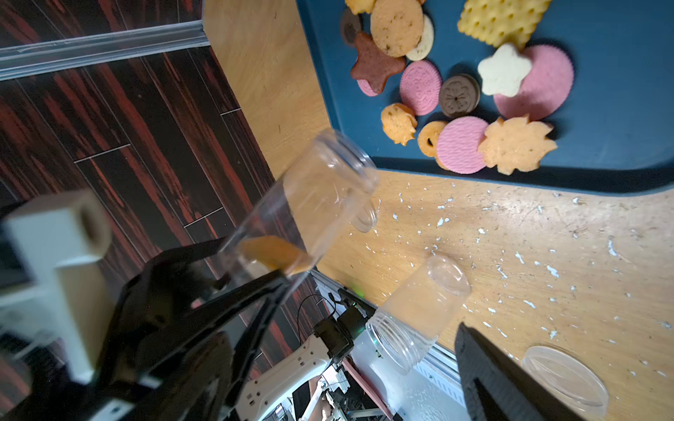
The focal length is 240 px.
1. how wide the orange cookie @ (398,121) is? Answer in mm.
The width across the orange cookie @ (398,121) works out to 39 mm.
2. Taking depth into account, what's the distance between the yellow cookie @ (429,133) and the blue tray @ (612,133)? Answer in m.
distance from the yellow cookie @ (429,133) to the blue tray @ (612,133) is roughly 0.116 m
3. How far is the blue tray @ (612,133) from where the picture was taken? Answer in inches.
The camera is separated from the blue tray @ (612,133) by 5.4 in.
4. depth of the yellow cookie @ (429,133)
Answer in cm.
The depth of the yellow cookie @ (429,133) is 22.2 cm.
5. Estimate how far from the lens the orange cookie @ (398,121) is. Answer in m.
In this image, the depth of the orange cookie @ (398,121) is roughly 0.232 m.
